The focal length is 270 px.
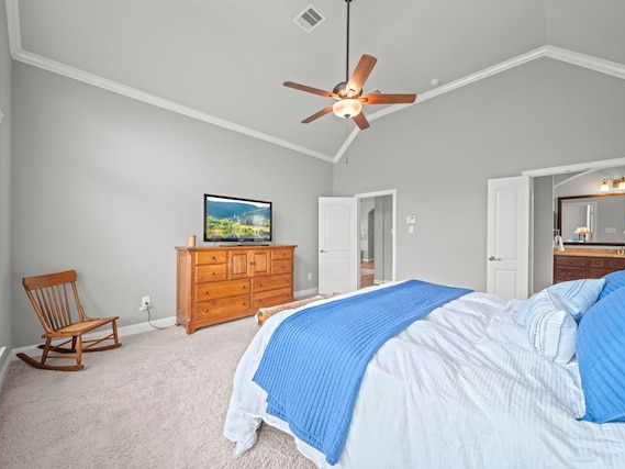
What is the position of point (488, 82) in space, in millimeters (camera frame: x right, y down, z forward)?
(2460, -2112, 3718)

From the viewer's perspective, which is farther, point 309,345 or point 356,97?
point 356,97

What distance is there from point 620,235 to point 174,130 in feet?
22.6

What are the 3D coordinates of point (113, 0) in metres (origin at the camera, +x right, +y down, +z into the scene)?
(-1.79, -2.11, 2.56)

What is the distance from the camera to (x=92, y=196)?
3.07 m

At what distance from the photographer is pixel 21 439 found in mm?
1650

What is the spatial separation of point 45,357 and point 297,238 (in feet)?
11.5

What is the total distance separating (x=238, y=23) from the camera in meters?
2.94

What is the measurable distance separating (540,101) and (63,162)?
5504 mm

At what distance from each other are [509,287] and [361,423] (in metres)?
3.43

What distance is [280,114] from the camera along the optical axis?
4.34 meters

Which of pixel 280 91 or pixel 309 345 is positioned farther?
pixel 280 91

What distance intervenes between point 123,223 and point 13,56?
174 cm

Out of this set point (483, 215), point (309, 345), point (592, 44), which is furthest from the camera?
point (483, 215)

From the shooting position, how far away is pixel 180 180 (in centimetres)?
370

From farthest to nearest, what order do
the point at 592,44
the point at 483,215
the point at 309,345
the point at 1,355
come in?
the point at 483,215
the point at 592,44
the point at 1,355
the point at 309,345

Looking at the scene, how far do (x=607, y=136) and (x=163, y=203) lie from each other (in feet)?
17.2

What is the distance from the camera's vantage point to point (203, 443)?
5.25 ft

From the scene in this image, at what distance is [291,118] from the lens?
447 cm

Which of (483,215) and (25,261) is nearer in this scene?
(25,261)

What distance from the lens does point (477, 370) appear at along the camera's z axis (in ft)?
3.42

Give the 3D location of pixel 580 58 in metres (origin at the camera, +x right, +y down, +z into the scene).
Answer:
(3.06, -2.00, 2.98)

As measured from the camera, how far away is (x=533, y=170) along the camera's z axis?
3367mm
